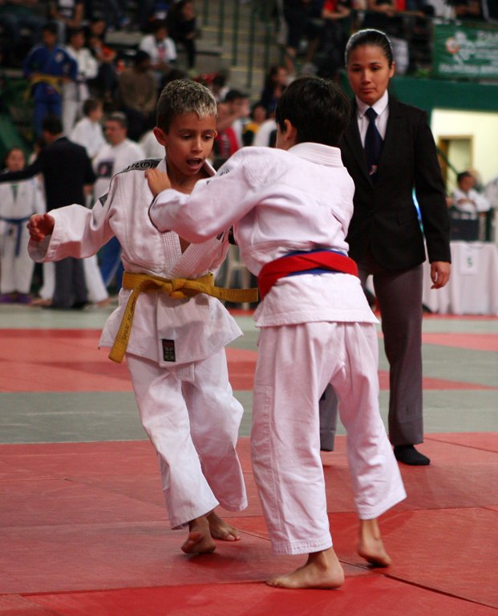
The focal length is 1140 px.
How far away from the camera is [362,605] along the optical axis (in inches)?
119

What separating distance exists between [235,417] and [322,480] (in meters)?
0.55

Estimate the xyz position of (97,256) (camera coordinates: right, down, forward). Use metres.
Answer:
(-1.97, -0.67, 14.77)

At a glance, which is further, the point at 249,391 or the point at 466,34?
the point at 466,34

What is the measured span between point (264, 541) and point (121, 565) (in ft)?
1.87

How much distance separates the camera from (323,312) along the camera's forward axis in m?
3.24

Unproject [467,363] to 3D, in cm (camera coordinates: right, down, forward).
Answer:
(182, 46, 946)

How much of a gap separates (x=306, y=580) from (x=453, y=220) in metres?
13.0

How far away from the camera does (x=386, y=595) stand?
3125 millimetres

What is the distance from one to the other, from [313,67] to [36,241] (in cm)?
1749

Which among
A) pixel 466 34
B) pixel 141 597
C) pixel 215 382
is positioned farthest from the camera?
pixel 466 34

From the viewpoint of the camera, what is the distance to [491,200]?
18.8 meters

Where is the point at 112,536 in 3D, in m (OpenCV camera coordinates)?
(-0.45, 0.75, 3.74)

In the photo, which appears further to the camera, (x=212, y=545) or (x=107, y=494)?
(x=107, y=494)

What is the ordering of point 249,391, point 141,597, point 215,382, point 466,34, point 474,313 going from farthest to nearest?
point 466,34
point 474,313
point 249,391
point 215,382
point 141,597

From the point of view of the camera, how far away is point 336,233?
11.0 feet

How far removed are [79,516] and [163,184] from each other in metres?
1.29

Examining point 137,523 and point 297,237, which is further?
point 137,523

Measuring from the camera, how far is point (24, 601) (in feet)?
9.74

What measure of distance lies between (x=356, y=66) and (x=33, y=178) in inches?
350

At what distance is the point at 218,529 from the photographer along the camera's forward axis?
376 centimetres

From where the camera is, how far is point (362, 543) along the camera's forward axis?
3.36 m

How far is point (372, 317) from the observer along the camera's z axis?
11.1ft
